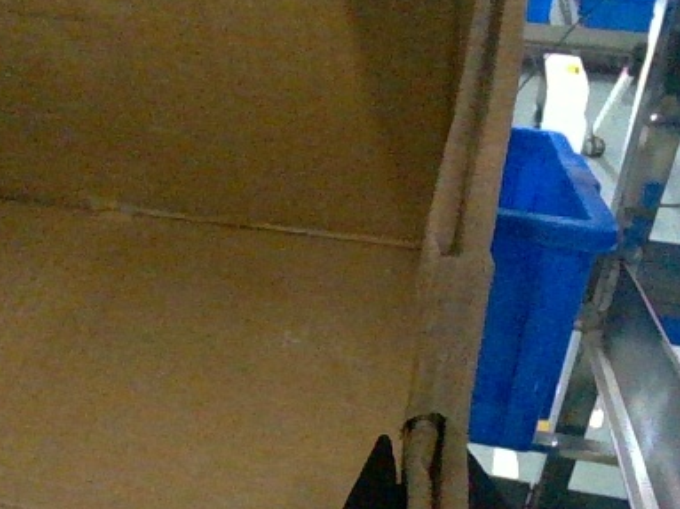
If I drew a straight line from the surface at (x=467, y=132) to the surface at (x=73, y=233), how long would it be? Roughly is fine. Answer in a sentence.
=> Measured point to point, the surface at (x=467, y=132) and the surface at (x=73, y=233) are 27 centimeters apart.
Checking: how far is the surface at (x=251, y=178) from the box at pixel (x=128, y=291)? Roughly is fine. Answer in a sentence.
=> Measured in 3D, the distance from the surface at (x=251, y=178) to the box at pixel (x=128, y=291) is 7 centimeters.
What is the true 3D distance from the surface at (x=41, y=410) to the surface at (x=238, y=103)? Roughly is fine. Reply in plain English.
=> Straight-line distance, the surface at (x=41, y=410) to the surface at (x=238, y=103): 14 centimeters.
